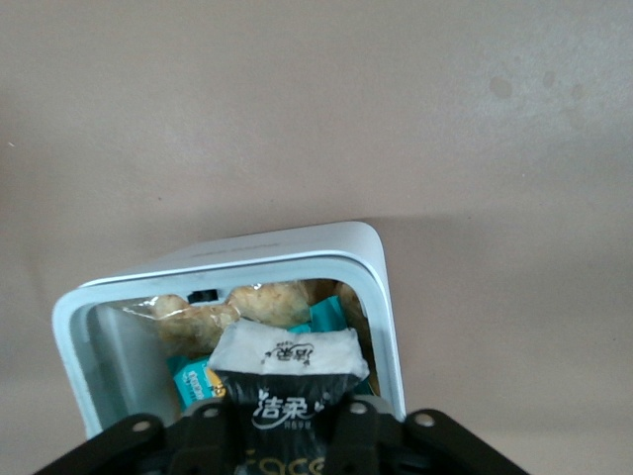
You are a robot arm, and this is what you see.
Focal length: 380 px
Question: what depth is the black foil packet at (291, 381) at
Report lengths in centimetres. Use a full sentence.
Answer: The distance from the camera to the black foil packet at (291, 381) is 11.5 cm.

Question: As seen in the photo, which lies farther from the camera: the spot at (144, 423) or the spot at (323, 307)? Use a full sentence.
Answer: Measured from the camera, the farther of the spot at (144, 423) and the spot at (323, 307) is the spot at (323, 307).

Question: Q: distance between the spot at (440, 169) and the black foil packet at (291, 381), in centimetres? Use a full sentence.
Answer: The actual distance between the spot at (440, 169) and the black foil packet at (291, 381) is close to 17.5 cm.

